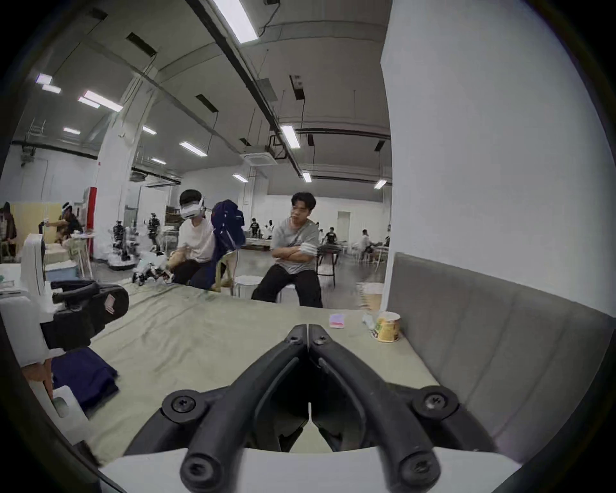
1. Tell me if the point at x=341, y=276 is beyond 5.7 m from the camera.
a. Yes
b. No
b
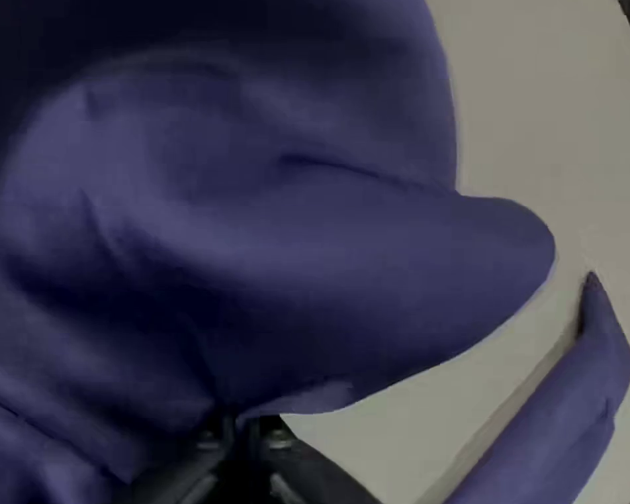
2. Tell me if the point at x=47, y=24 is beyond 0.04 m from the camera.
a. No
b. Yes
b
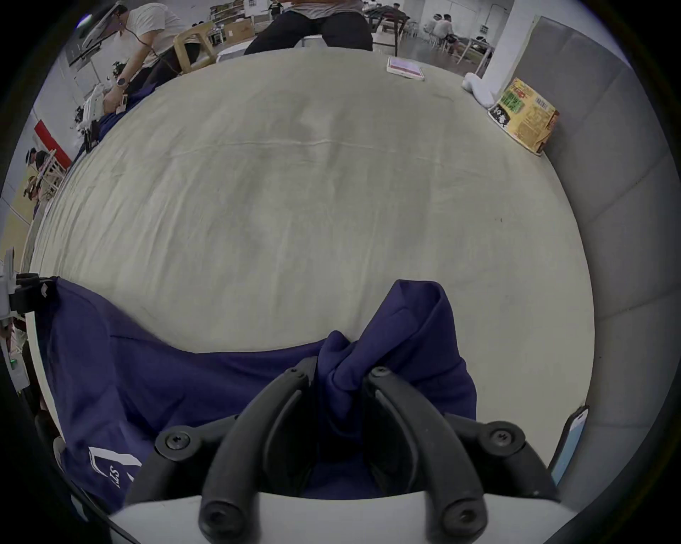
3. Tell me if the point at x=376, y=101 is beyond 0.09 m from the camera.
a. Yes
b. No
a
